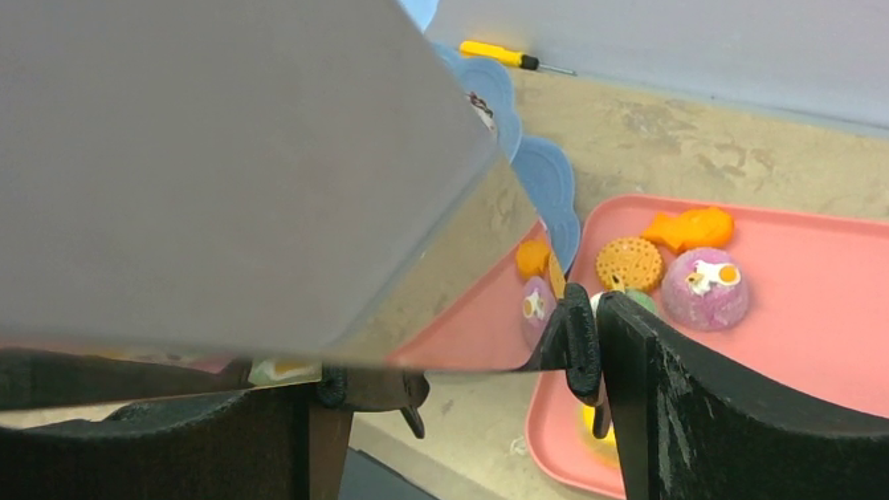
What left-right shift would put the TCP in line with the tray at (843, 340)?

About 0.222 m to the right.

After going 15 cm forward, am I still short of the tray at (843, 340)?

no

